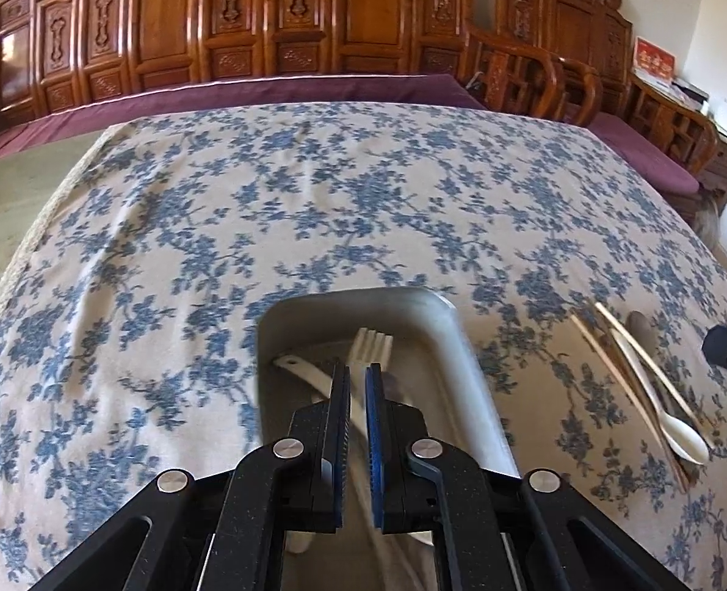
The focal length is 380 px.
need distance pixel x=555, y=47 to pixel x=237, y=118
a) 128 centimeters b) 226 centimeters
a
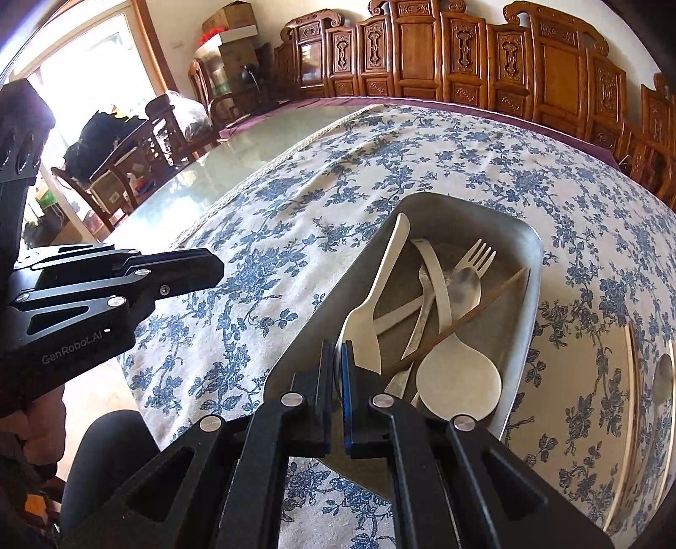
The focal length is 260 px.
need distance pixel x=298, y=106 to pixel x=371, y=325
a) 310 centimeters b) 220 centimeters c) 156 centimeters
c
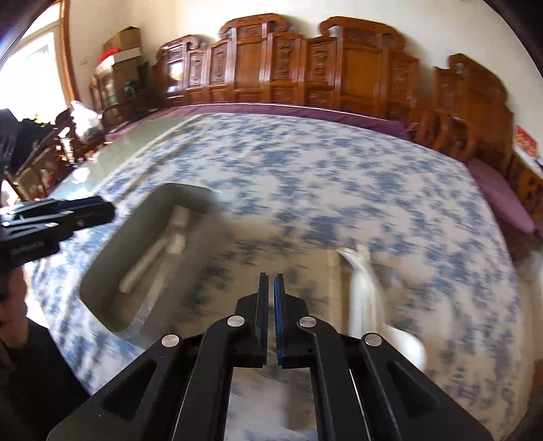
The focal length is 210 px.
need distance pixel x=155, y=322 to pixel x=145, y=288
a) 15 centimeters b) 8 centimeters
b
